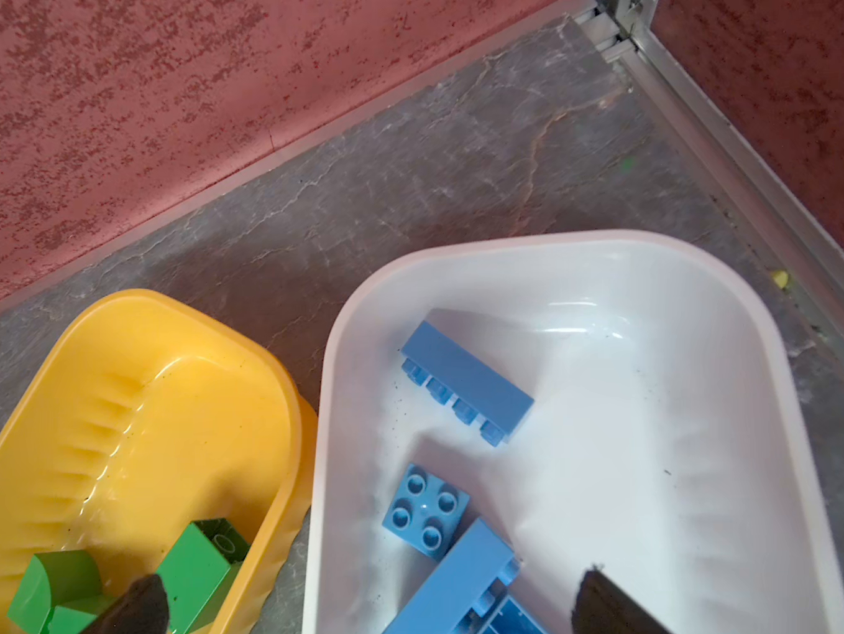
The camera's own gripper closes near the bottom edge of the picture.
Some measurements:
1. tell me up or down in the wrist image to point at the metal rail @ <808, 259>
up
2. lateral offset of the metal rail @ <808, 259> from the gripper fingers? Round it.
26 cm to the right
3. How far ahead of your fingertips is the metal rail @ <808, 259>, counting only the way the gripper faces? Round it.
roughly 18 cm
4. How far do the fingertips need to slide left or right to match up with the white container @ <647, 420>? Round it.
14 cm to the right
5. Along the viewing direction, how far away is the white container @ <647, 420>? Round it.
roughly 20 cm
